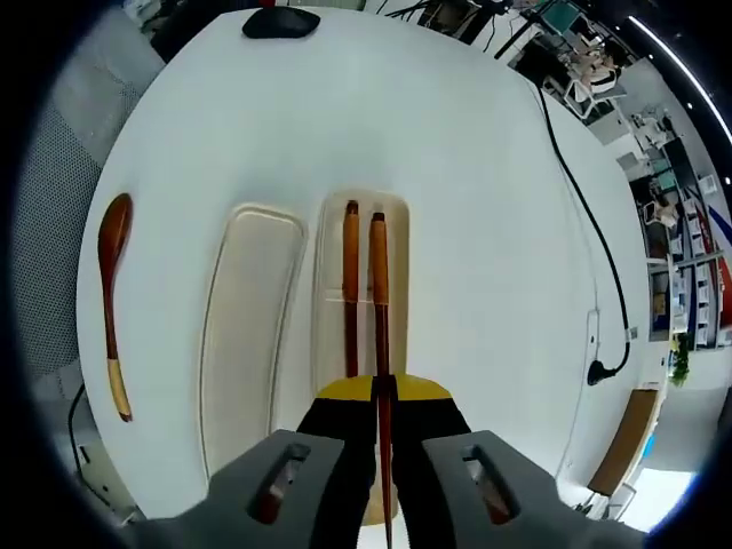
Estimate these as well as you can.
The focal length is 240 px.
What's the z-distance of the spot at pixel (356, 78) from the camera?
That's 183 mm.
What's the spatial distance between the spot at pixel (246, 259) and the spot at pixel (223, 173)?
About 69 mm apart.
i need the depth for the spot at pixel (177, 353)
Roughly 111 mm.
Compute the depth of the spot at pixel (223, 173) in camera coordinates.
138 mm.
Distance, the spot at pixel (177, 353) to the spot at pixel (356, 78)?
My estimate is 276 mm.
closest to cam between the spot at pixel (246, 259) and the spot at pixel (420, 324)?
Closer: the spot at pixel (246, 259)
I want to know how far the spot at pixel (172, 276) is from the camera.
Around 118 mm.
